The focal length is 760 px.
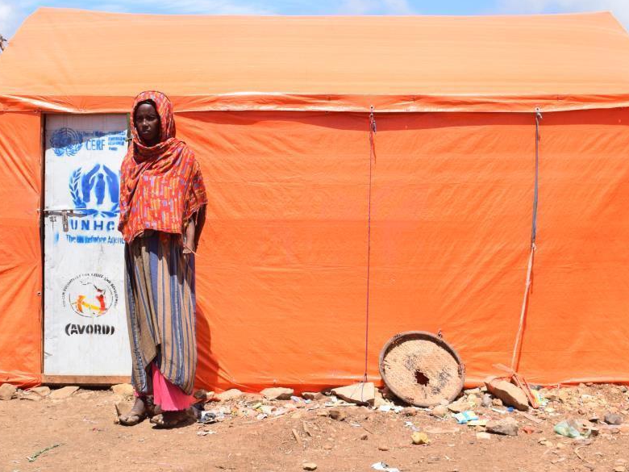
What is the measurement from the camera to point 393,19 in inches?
259

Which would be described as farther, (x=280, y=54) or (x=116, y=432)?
(x=280, y=54)

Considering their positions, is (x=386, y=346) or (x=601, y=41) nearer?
(x=386, y=346)

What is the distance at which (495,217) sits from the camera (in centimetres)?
540

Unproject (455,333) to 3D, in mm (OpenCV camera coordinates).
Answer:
(1009, 700, 5445)

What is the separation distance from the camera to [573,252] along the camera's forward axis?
5421 mm

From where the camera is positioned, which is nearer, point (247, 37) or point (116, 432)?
point (116, 432)

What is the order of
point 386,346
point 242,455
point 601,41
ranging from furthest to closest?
1. point 601,41
2. point 386,346
3. point 242,455

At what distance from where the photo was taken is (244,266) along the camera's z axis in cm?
541

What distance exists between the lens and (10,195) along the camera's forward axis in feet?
17.8

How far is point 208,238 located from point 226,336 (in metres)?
0.72

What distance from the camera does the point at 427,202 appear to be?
539 cm

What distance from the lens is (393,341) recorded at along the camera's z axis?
527 cm

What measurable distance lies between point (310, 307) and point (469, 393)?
1.27 meters

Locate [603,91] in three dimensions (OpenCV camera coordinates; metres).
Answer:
(2.05, -1.02, 5.36)

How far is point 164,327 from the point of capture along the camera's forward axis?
4715mm

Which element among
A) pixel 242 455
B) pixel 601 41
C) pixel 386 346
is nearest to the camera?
pixel 242 455

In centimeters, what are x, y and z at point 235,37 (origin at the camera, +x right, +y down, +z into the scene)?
(-63, -160, 611)

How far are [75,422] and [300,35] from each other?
3.44 meters

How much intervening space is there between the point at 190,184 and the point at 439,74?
6.68 feet

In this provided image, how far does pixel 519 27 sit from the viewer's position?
253 inches

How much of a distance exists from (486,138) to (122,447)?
3.17 meters

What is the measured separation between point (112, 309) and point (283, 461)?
1994mm
